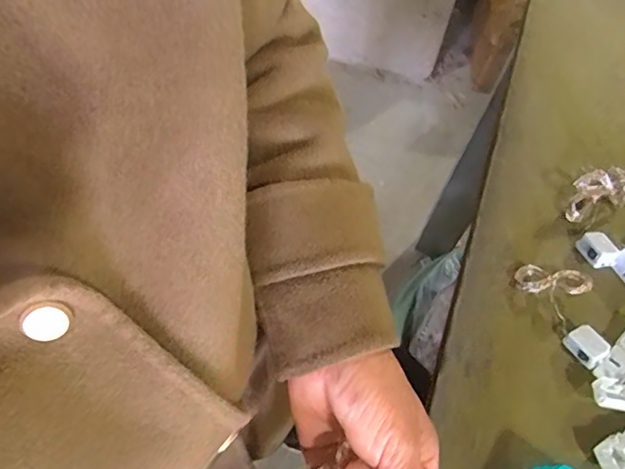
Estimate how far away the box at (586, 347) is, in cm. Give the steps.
Edges: (571, 330), (601, 361)
True size ≈ 3.0 cm
Size in the image = √((601 − 571)² + (361 − 330)²) = 43 px
Focal length ≈ 500 px
Depth = focal length × true size / size in the image = 500 × 3.0 / 43 = 34.9 cm
